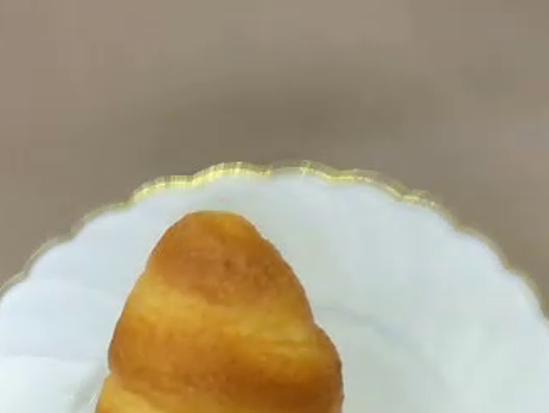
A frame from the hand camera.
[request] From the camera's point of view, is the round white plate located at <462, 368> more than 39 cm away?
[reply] No
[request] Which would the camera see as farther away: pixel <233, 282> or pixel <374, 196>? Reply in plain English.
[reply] Checking pixel <233, 282> against pixel <374, 196>, the farther from the camera turns out to be pixel <374, 196>.
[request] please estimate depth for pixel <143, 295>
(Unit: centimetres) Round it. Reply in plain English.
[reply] The z-distance from the camera to pixel <143, 295> is 11 cm.
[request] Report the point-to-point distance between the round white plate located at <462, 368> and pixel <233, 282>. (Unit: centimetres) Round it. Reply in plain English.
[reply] The round white plate located at <462, 368> and pixel <233, 282> sit about 10 cm from each other.
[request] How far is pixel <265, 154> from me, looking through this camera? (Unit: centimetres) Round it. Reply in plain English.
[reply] The depth of pixel <265, 154> is 18 cm.
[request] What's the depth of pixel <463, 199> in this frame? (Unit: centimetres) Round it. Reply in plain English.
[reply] From the lens, pixel <463, 199> is about 18 cm away.
